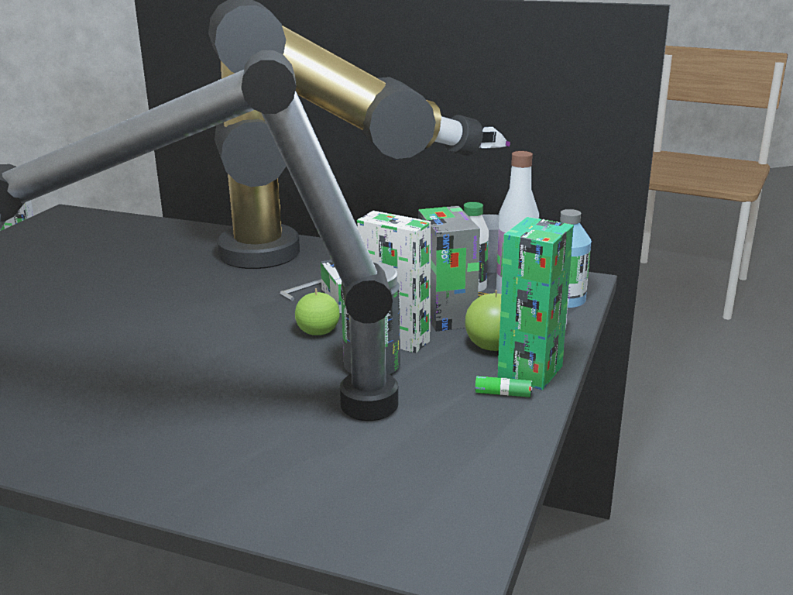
> From where this photo was taken, how far away is the hex key seen at (298, 288)? Tell me briefly.
The camera is 1.40 meters from the hex key seen at (298, 288).
> How far back from the lens is the box seen at (534, 300)? Tell me briefly.
Around 1.07 meters.
> Determine the distance from the point at (565, 300) to the battery seen at (503, 386). Tell me briefly.
About 0.14 meters apart.
> the depth at the battery seen at (503, 386)? Tell me briefly.
Somewhere near 1.10 meters.
